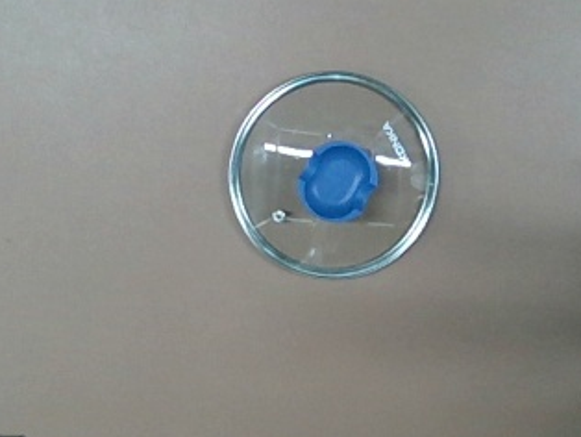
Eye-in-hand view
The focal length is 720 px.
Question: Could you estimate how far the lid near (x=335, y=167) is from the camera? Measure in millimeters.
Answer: 544 millimeters

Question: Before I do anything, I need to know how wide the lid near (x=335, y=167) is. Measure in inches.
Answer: 6.8 inches

